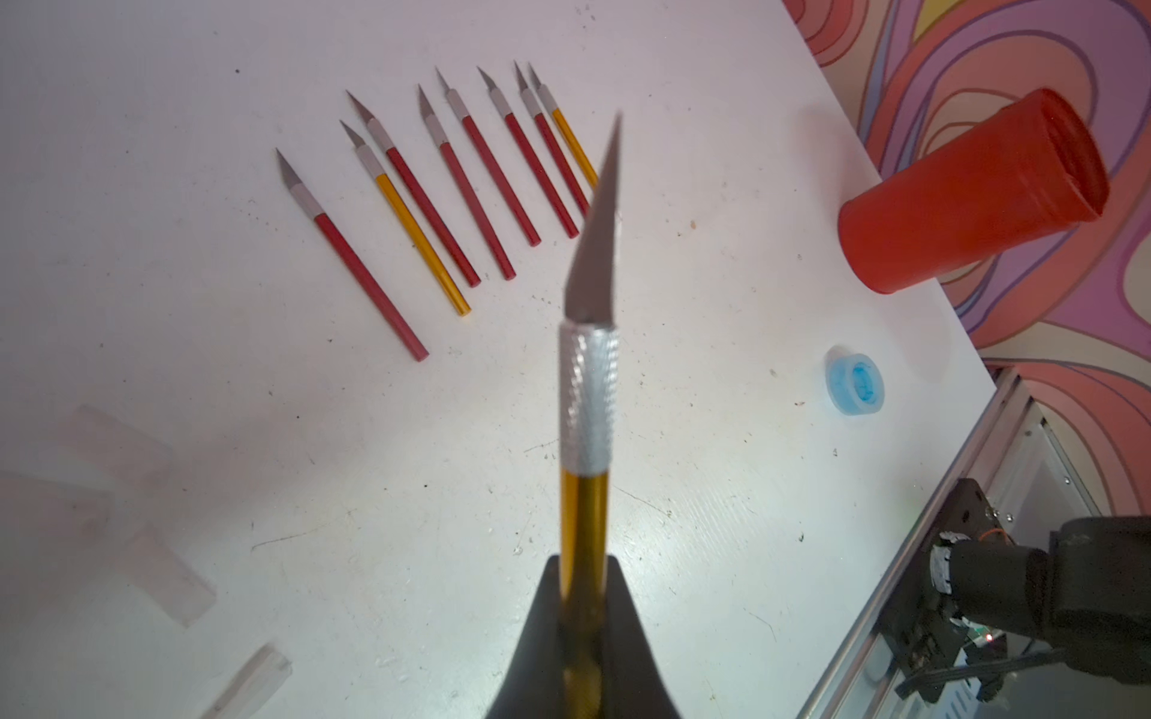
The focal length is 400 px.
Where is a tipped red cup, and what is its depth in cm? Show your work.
Pixel: (971, 193)
Endpoints: (941, 147), (1001, 252)
Span in the image = √((1001 − 941)² + (252 − 147)²) = 121 px
True span ≈ 9.8 cm
Depth = focal length × true span ÷ span in the image = 400 × 9.8 ÷ 121 = 32.4 cm
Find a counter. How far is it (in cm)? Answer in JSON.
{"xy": [187, 310], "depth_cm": 19.7}
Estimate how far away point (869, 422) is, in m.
0.371
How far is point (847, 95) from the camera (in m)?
0.520
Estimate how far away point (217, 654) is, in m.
0.173
